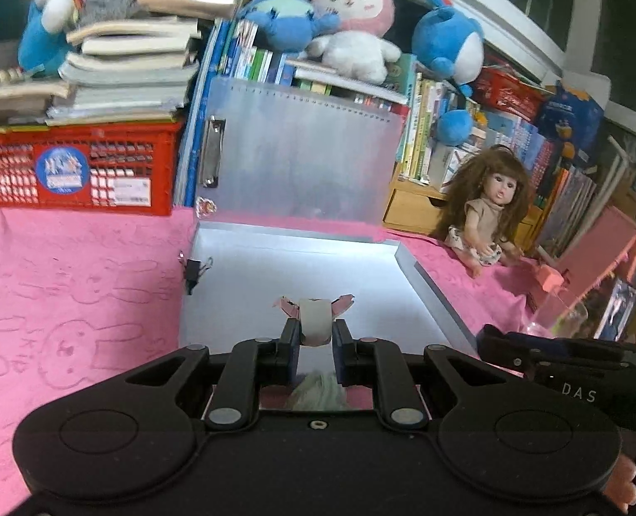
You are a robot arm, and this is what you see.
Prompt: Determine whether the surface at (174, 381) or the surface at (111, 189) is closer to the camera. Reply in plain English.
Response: The surface at (174, 381) sits closer.

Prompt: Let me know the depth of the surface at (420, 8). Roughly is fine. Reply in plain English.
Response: About 20 inches.

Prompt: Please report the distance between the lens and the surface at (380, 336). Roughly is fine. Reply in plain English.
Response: Depth: 13 inches.

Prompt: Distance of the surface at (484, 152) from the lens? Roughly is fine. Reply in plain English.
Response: It's about 21 inches away.

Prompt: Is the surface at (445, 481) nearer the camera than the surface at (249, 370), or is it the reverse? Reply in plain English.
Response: It's the surface at (445, 481).

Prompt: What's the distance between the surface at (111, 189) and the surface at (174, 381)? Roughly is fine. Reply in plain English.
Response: It's about 17 inches.

